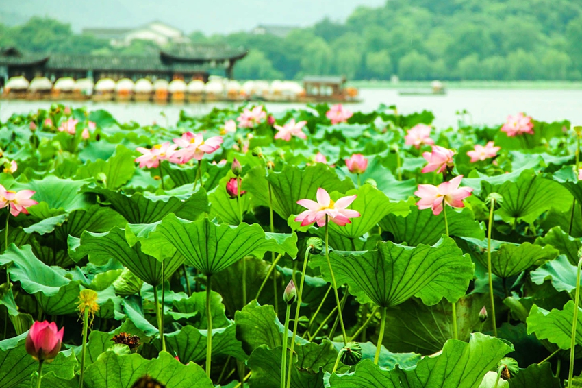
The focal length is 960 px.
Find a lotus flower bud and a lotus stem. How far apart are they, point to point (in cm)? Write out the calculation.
Lotus flower bud: at (44, 341), depth ≈ 262.1 cm
Lotus stem: at (488, 267), depth ≈ 363.3 cm
Gap in the image plane ≈ 143.4 cm
Depth gap = 363.3 - 262.1 = 101.2 cm
Total distance = sqrt(gap in the image plane^2 + depth gap^2) = sqrt(143.4^2 + 101.2^2) = 175.5 cm
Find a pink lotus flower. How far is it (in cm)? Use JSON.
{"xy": [326, 209], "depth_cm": 321.8}
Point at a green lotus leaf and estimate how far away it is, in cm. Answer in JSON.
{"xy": [401, 273], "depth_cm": 323.9}
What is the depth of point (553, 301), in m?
3.54
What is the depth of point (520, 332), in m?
3.53
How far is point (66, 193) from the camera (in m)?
4.29
